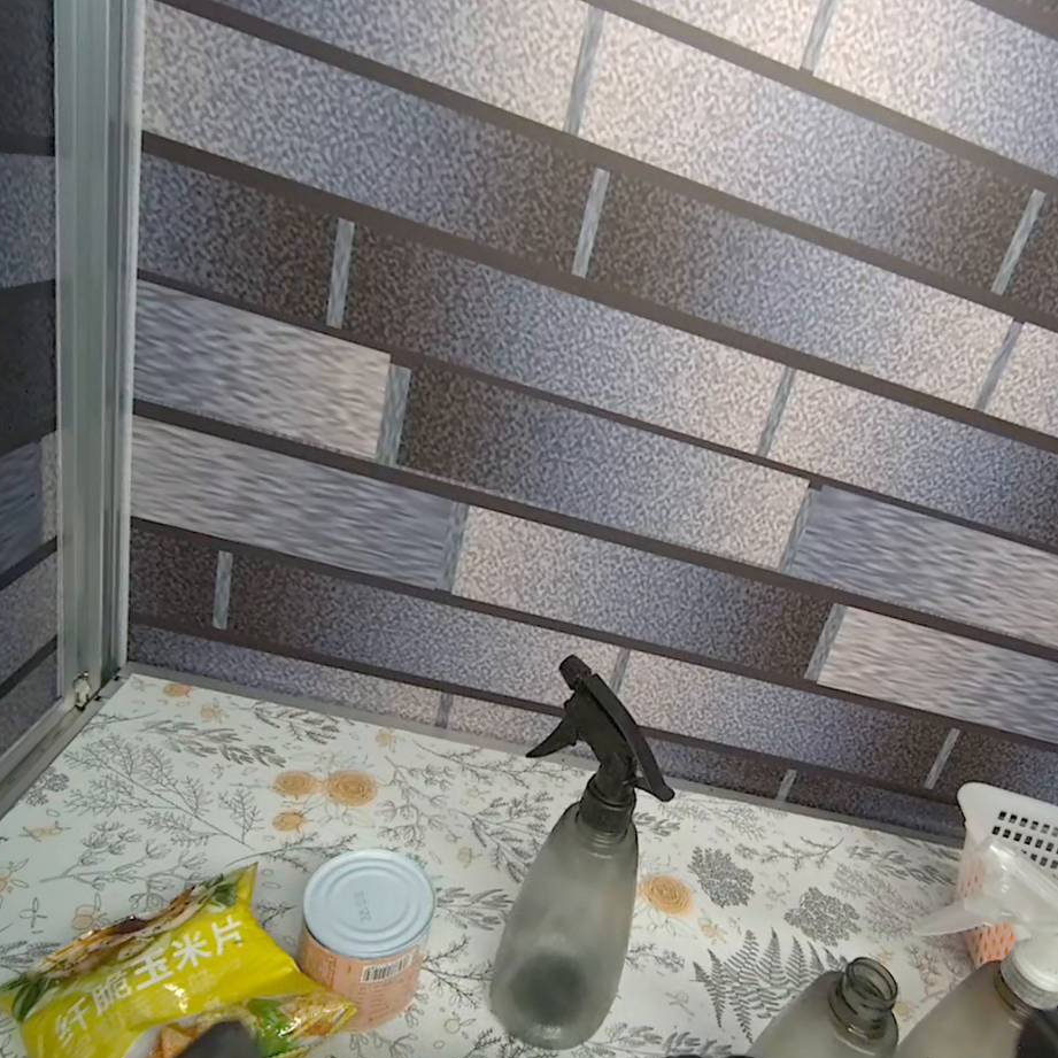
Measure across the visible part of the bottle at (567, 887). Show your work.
Real size ≈ 20.5 cm
Opposite edges: (523, 1039), (621, 704)
Apparent size = √((621 − 523)² + (1039 − 704)²) = 349 px
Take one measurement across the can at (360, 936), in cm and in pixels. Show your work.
Real size ≈ 6.6 cm
Opposite edges: (303, 926), (424, 948)
Apparent size = √((424 − 303)² + (948 − 926)²) = 123 px
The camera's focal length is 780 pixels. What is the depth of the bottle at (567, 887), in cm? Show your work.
Depth = focal length × real size / apparent size = 780 × 20.5 / 349 = 45.8 cm
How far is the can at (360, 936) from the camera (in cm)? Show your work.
Depth = focal length × real size / apparent size = 780 × 6.6 / 123 = 41.9 cm
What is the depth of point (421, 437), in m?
0.63
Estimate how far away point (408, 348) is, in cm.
59.9
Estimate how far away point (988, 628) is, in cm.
75.2
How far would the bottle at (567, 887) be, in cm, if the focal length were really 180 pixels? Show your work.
Depth = focal length × real size / apparent size = 180 × 20.5 / 349 = 10.6 cm
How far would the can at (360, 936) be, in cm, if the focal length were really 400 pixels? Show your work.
Depth = focal length × real size / apparent size = 400 × 6.6 / 123 = 21.5 cm
